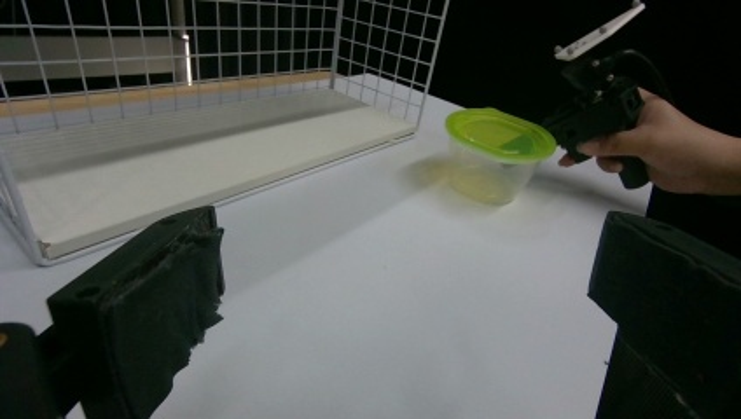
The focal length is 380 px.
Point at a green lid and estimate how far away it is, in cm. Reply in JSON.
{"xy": [500, 135], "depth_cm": 40.5}
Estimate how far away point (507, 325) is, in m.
0.239
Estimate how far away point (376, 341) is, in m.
0.211
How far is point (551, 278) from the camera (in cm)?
28.9
